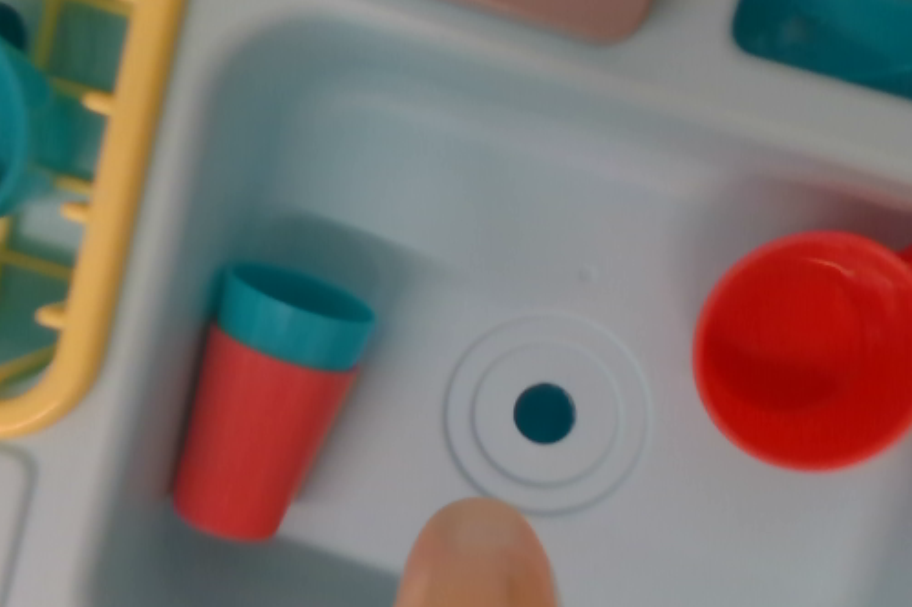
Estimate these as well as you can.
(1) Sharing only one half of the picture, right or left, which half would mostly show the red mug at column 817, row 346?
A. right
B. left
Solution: A.
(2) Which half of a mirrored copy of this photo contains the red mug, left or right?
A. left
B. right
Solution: A.
